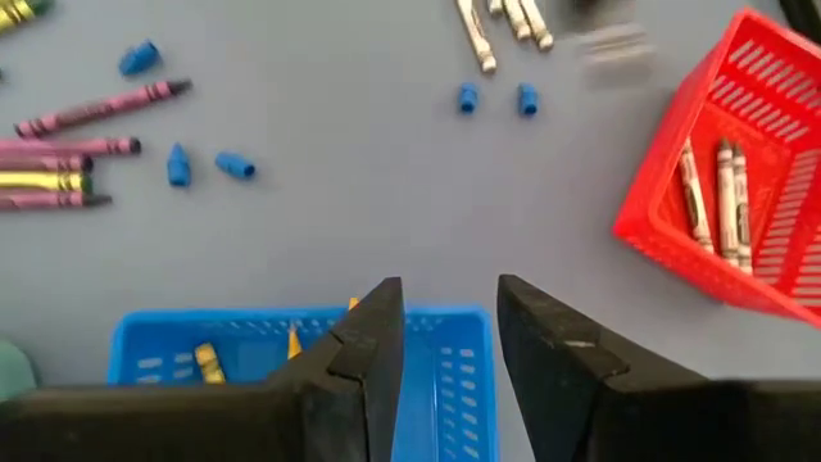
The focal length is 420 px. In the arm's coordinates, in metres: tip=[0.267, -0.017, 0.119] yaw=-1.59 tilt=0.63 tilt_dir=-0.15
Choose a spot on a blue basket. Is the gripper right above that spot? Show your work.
Blue basket: pixel (445, 419)
Going straight down, the gripper lands at: (422, 316)
Offset right in the picture ~ 0.018 m
Offset up in the picture ~ -0.048 m
Picture right, in the arm's axes = (cos(yaw), sin(yaw)) = (cos(-1.59), sin(-1.59)) = (-0.019, -1.000)
Picture up, in the arm's axes = (-sin(yaw), cos(yaw)) = (1.000, -0.019)
Move = offset right * picture right + offset up * picture up = 0.018 * (-0.019, -1.000) + (-0.048) * (1.000, -0.019) = (-0.048, -0.017) m
Goal = tip + move = (0.267, -0.017) + (-0.048, -0.017) = (0.219, -0.034) m
Length of the move = sqrt((-0.048)**2 + (-0.017)**2) = 0.051 m
Lined up (within 0.02 m)? 0.051 >= 0.02, so no
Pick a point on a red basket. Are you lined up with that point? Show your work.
Red basket: pixel (748, 96)
Going straight down, the gripper lands at: (422, 316)
Offset right in the picture ~ 0.218 m
Offset up in the picture ~ 0.144 m
Picture right, in the arm's axes = (cos(yaw), sin(yaw)) = (cos(-1.59), sin(-1.59)) = (-0.019, -1.000)
Picture up, in the arm's axes = (-sin(yaw), cos(yaw)) = (1.000, -0.019)
Move = offset right * picture right + offset up * picture up = 0.218 * (-0.019, -1.000) + 0.144 * (1.000, -0.019) = (0.140, -0.221) m
Goal = tip + move = (0.267, -0.017) + (0.140, -0.221) = (0.407, -0.238) m
Length of the move = sqrt(0.140**2 + (-0.221)**2) = 0.262 m
Lined up (within 0.02 m)? 0.262 >= 0.02, so no
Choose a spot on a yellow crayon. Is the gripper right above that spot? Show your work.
Yellow crayon: pixel (55, 181)
Going straight down, the gripper lands at: (422, 316)
Offset right in the picture ~ -0.188 m
Offset up in the picture ~ 0.069 m
Picture right, in the arm's axes = (cos(yaw), sin(yaw)) = (cos(-1.59), sin(-1.59)) = (-0.019, -1.000)
Picture up, in the arm's axes = (-sin(yaw), cos(yaw)) = (1.000, -0.019)
Move = offset right * picture right + offset up * picture up = -0.188 * (-0.019, -1.000) + 0.069 * (1.000, -0.019) = (0.073, 0.187) m
Goal = tip + move = (0.267, -0.017) + (0.073, 0.187) = (0.340, 0.170) m
Length of the move = sqrt(0.073**2 + 0.187**2) = 0.201 m
Lined up (within 0.02 m)? 0.201 >= 0.02, so no
